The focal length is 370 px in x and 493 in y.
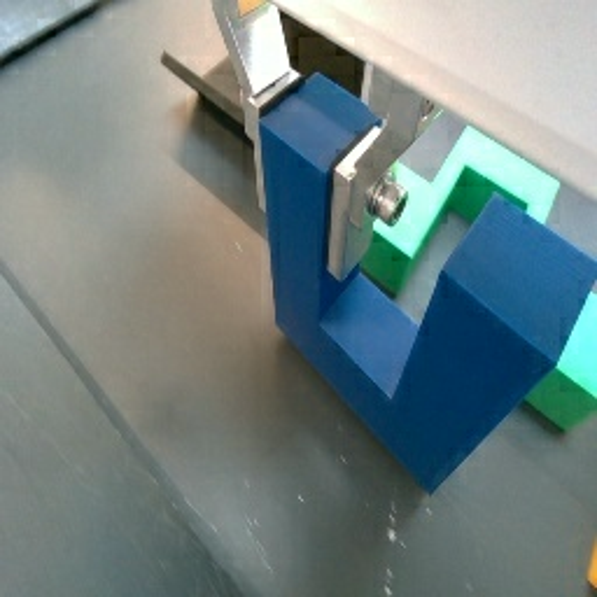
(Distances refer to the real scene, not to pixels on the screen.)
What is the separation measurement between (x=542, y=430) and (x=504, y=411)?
0.114 m

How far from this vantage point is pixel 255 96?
0.125 meters

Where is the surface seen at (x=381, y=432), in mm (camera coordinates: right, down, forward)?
(42, 47, 169)

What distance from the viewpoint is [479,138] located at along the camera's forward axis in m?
0.236

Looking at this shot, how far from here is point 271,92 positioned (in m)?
0.126

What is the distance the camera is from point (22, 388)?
0.546 feet

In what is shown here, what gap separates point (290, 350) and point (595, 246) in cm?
21.1

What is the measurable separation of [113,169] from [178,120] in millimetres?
58

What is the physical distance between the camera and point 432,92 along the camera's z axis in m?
0.072

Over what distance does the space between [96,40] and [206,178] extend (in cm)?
17.9

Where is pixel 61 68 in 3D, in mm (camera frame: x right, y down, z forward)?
(-200, -150, 313)

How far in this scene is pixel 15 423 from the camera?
0.503ft

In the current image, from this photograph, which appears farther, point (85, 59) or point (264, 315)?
point (85, 59)

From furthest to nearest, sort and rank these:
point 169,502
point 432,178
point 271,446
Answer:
point 432,178 > point 271,446 > point 169,502

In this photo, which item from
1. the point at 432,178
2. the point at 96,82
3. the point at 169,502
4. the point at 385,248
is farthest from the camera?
the point at 96,82

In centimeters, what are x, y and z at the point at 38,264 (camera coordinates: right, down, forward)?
(-16.1, -1.6, 22.9)

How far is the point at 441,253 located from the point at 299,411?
122mm

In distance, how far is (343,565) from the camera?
163mm

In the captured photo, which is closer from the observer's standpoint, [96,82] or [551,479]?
[551,479]

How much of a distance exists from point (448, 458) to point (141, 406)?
0.150 meters

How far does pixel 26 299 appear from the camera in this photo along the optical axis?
0.218m

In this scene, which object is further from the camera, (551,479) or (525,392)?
(551,479)

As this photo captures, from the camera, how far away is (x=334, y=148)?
4.57 inches
